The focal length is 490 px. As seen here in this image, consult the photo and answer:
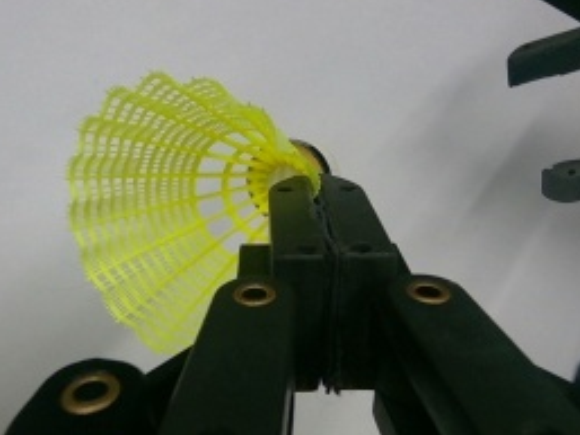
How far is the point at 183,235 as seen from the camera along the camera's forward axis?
158mm

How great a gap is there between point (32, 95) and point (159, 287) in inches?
8.71

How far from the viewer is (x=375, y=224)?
9.9 cm

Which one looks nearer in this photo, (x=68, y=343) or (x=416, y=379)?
(x=416, y=379)

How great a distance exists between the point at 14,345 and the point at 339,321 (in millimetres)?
212

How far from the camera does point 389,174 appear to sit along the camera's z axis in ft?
1.082

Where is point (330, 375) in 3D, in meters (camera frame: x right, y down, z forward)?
(0.007, 0.029, 0.089)

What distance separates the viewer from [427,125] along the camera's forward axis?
0.358 meters

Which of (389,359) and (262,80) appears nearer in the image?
(389,359)

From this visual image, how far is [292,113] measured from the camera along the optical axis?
1.110 ft

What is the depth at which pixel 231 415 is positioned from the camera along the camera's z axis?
54 millimetres

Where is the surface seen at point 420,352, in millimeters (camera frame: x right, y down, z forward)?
(18, 18, 66)

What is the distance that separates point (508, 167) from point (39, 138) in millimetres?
313

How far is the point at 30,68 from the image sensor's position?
31.7 centimetres

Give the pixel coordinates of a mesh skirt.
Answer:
(161, 203)

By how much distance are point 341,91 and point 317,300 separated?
0.293 meters

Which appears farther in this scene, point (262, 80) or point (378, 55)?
point (378, 55)

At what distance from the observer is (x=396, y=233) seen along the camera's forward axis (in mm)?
309
